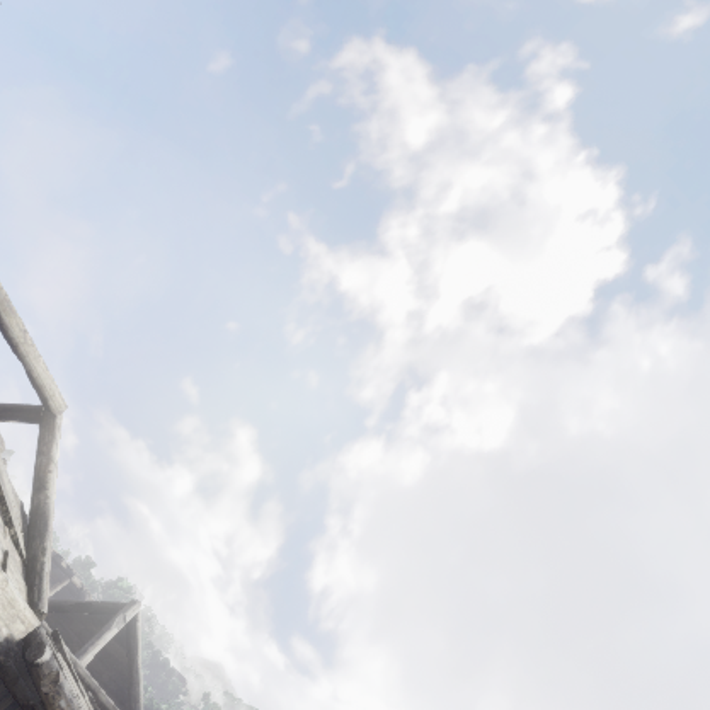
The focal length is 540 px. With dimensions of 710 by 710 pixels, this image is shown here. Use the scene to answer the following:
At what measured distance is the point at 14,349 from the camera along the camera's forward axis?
11.7 metres

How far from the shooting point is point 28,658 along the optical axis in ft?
28.4

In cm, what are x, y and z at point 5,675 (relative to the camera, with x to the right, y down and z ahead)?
(-580, 534, 886)

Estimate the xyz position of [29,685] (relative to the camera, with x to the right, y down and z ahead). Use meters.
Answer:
(-5.74, 5.85, 9.41)

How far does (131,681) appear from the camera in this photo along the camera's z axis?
16.6 metres

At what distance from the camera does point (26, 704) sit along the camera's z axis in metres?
9.52

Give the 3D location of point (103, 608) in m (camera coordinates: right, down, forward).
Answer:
(-8.64, 8.74, 18.35)

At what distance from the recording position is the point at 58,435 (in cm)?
1244

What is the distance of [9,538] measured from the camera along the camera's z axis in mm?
9210

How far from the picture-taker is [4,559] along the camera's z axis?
8.66 m

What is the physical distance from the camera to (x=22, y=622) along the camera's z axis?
8.87 metres

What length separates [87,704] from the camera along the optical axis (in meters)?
9.36

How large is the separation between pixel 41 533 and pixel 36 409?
3.63 m
